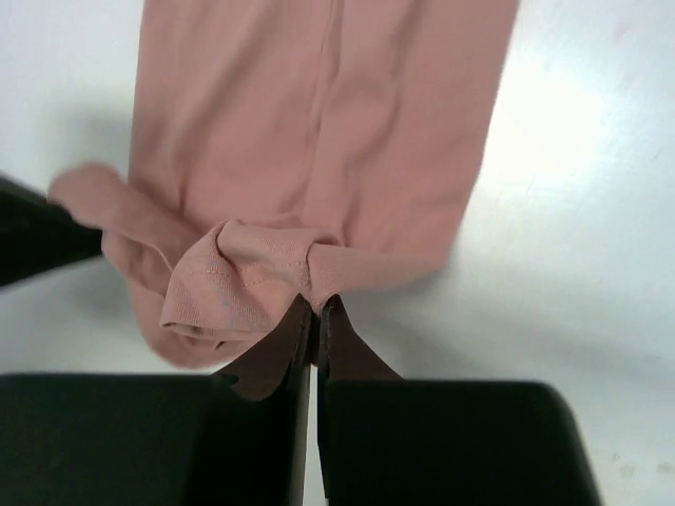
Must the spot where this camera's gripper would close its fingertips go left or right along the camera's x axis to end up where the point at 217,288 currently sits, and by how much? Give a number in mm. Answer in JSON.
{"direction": "left", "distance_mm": 42}

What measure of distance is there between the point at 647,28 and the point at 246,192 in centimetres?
20.8

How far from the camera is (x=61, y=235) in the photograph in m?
0.184

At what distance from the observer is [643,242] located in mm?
183

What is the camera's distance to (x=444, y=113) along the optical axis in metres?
0.206

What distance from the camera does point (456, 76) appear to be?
20.2 centimetres

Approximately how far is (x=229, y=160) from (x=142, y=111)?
0.073 m

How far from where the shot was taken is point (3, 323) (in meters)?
0.329

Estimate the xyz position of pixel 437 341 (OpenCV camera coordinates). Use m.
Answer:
(0.052, 0.043, 0.217)

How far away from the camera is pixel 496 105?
0.648 ft

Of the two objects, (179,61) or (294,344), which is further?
(179,61)

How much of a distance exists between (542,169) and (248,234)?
0.456 feet

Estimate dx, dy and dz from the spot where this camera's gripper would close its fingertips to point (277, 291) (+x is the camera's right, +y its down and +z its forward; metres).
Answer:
(-0.018, -0.003, 0.019)

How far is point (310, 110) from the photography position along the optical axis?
228 millimetres

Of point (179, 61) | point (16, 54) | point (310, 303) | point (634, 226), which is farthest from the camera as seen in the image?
point (16, 54)

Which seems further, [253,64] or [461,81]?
[253,64]

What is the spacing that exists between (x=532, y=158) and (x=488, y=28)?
6.5 cm

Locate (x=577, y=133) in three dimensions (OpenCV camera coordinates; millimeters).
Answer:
(110, -58, 187)

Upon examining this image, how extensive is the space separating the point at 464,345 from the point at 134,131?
0.243m

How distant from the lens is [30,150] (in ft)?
0.991

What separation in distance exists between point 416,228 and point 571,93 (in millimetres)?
93

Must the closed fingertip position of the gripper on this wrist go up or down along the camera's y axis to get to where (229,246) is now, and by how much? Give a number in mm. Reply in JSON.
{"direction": "up", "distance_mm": 22}

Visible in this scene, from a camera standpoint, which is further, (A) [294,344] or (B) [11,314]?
(B) [11,314]

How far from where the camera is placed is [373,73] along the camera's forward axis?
0.214 metres

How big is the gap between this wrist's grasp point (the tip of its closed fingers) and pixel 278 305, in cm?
2.6

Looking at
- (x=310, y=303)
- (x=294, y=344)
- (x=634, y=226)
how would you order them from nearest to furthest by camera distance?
(x=294, y=344) < (x=310, y=303) < (x=634, y=226)

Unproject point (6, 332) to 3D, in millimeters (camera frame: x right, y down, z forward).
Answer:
(-267, 59, 329)
